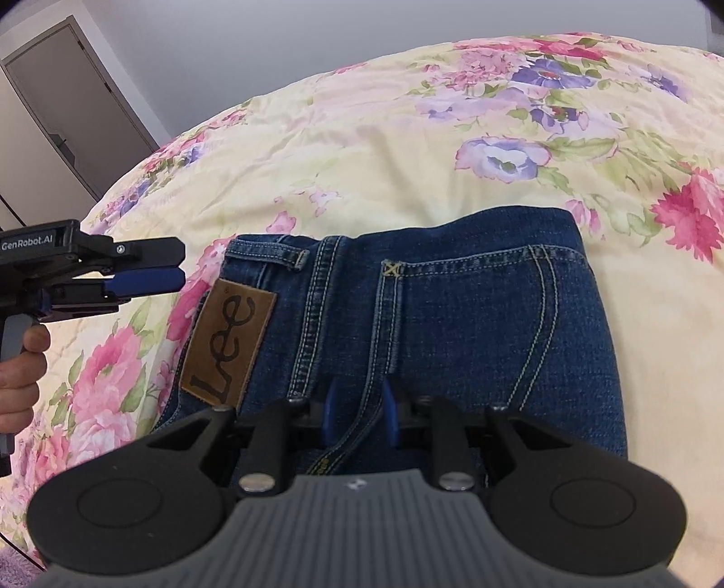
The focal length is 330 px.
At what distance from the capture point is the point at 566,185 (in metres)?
0.197

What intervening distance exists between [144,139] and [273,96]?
2371mm

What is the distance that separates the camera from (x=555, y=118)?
9.33 inches

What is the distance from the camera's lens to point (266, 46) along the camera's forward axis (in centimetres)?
153.7

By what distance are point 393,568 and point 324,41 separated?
2.045 meters

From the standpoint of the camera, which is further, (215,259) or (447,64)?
(447,64)

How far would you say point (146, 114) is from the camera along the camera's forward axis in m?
2.123

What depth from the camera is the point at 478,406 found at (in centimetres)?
13.7

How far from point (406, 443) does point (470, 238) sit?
4.90 inches

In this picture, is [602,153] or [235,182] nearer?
[602,153]

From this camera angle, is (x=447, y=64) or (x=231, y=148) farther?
(x=231, y=148)

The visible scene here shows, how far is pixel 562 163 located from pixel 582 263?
113mm

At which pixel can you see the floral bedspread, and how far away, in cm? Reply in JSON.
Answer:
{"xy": [385, 149], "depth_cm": 30.0}

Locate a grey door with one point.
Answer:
(77, 104)

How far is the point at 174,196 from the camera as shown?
47.4cm

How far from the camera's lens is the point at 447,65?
0.415 meters

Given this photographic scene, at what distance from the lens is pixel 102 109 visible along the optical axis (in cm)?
173.4

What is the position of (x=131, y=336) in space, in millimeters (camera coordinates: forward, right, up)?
(304, -242, -35)

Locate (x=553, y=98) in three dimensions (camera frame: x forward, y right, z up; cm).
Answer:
(26.3, 20.5, 21.5)
